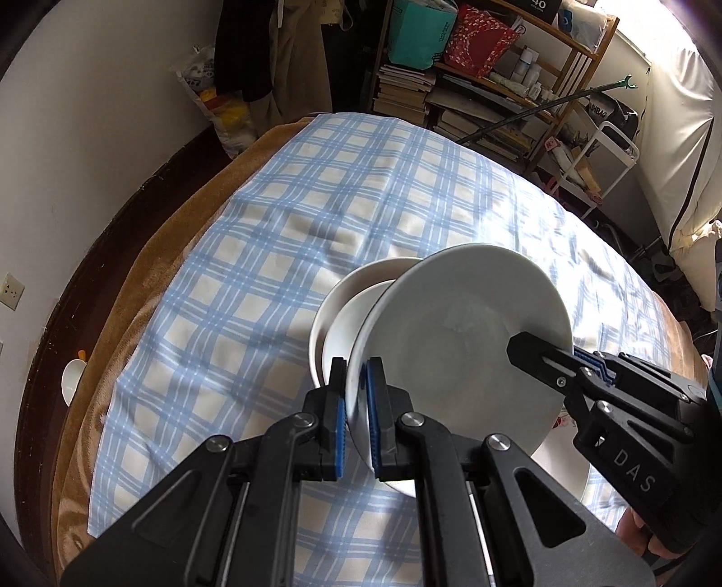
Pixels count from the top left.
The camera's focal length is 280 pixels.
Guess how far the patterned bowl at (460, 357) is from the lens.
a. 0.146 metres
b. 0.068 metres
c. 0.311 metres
a
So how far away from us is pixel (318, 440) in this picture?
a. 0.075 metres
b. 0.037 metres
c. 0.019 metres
a
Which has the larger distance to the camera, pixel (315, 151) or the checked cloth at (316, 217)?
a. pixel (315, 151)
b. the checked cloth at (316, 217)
a
